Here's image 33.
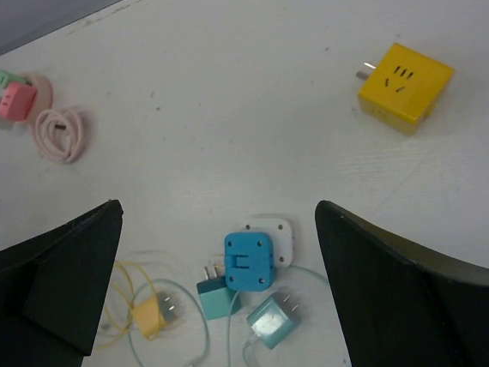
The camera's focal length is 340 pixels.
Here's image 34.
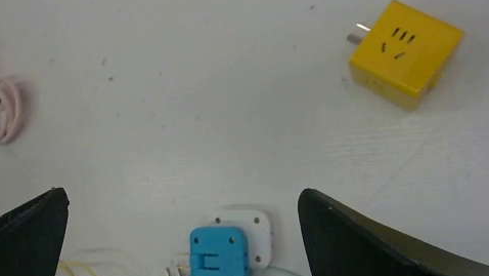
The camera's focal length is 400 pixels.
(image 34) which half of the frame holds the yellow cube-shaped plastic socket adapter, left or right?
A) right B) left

A

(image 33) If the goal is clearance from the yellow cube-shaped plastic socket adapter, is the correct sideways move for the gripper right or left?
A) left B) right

A

